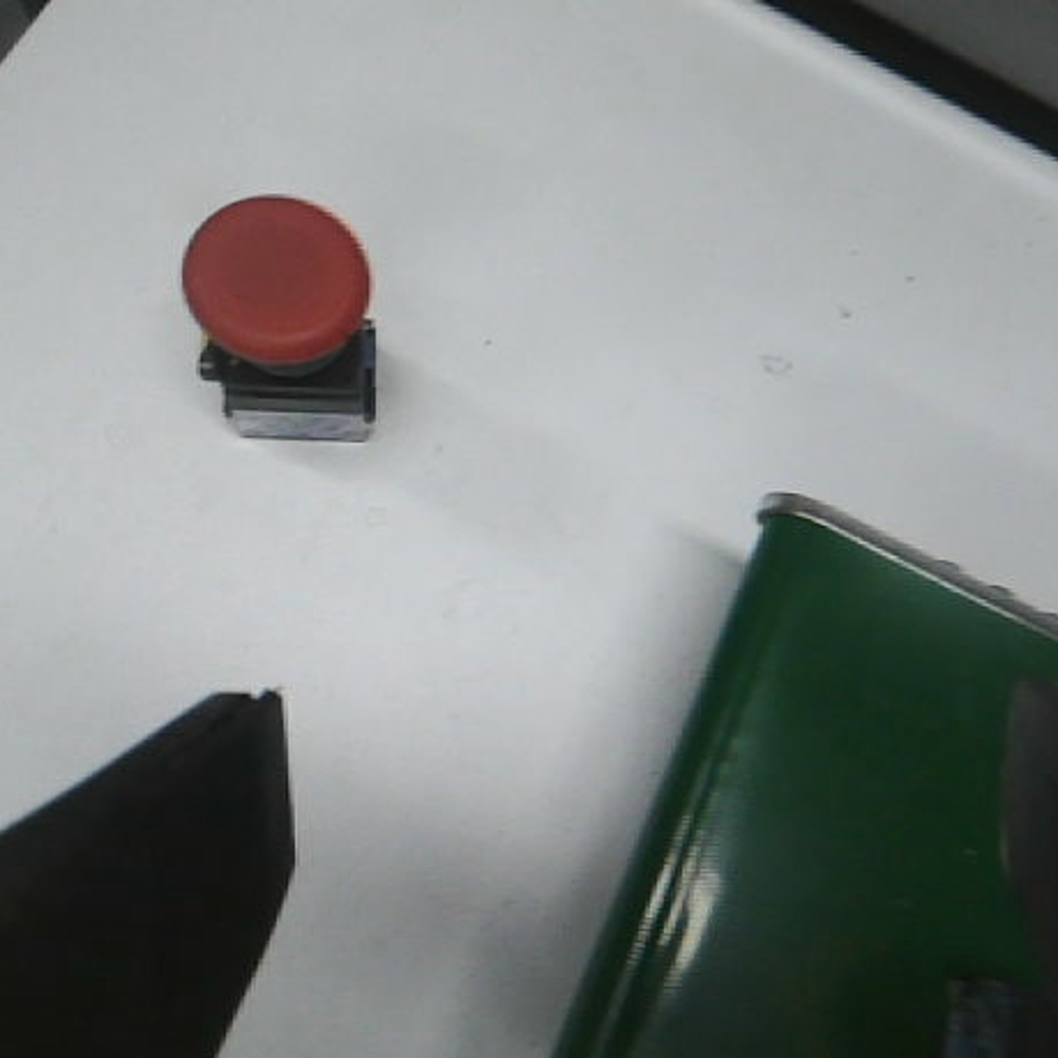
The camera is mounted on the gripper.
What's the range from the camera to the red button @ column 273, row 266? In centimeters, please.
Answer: Roughly 24.2 centimeters.
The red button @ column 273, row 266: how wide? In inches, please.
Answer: 1.5 inches wide.
